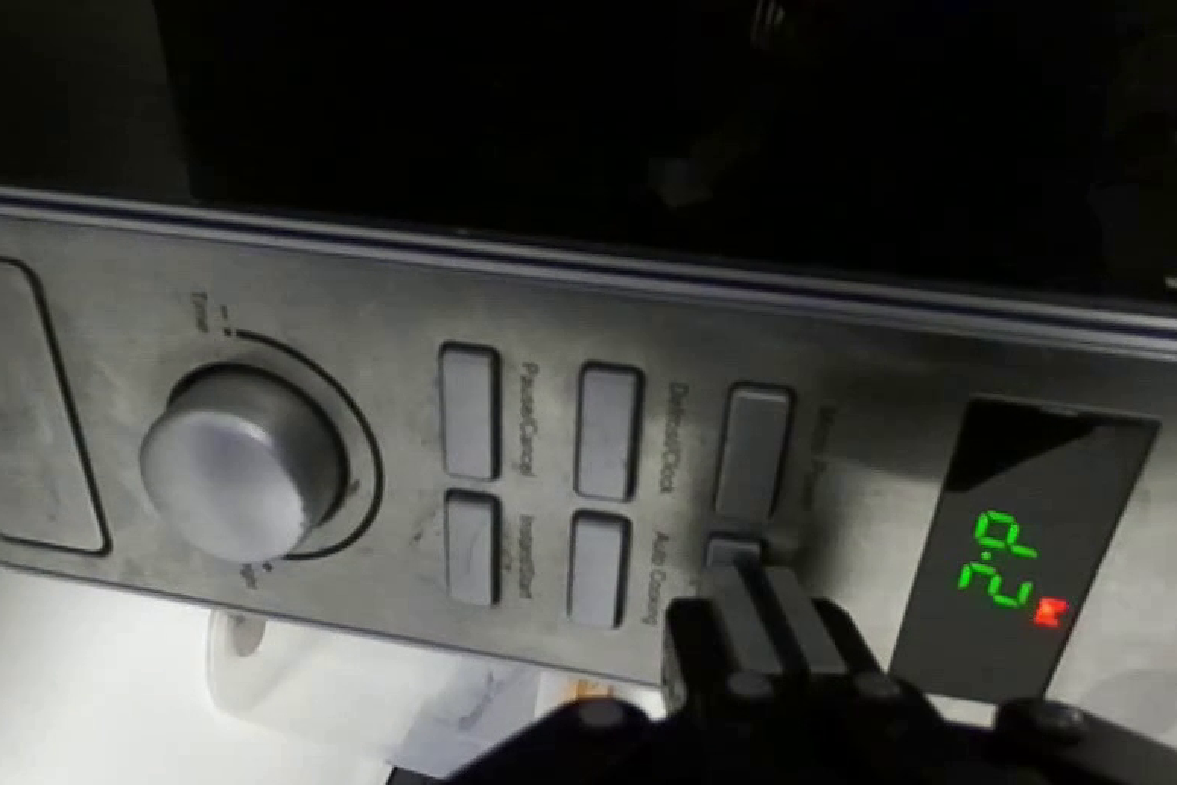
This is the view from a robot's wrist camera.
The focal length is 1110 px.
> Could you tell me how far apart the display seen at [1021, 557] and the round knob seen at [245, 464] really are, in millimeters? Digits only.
117
